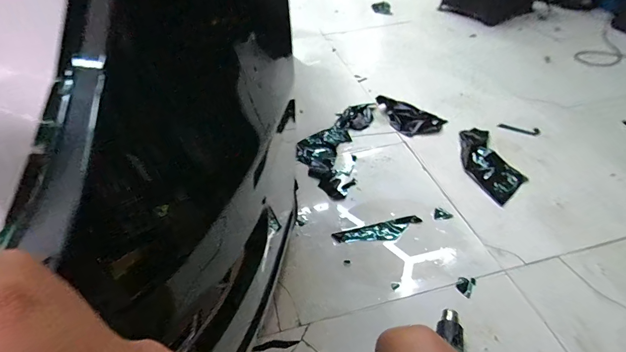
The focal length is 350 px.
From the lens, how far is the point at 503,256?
0.984 meters

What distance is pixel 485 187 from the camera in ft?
3.883

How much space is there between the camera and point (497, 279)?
92.9 centimetres

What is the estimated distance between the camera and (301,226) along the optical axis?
1.090 metres

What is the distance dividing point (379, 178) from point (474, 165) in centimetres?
35.1

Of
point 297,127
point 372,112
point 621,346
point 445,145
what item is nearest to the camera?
point 621,346

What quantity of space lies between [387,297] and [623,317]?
56.3 centimetres

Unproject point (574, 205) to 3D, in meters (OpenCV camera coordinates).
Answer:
(0.841, 0.094, 1.134)

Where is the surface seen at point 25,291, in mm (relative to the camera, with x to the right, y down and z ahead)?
(-117, 47, 141)

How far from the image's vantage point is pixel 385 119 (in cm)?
152.9

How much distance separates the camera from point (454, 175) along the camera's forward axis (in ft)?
4.076

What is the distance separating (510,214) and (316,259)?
24.63 inches

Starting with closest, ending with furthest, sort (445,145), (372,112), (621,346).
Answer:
(621,346) → (445,145) → (372,112)

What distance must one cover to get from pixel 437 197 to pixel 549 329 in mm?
476

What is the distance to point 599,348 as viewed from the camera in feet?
2.703

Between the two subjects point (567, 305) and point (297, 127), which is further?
point (297, 127)

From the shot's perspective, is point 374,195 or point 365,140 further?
point 365,140

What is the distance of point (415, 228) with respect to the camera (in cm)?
106.3

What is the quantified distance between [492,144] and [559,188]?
30.5 cm

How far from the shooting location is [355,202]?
3.970 feet

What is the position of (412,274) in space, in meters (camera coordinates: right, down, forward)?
(0.275, 0.273, 0.975)

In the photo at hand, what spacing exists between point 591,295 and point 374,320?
558 millimetres

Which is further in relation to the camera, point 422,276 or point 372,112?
point 372,112
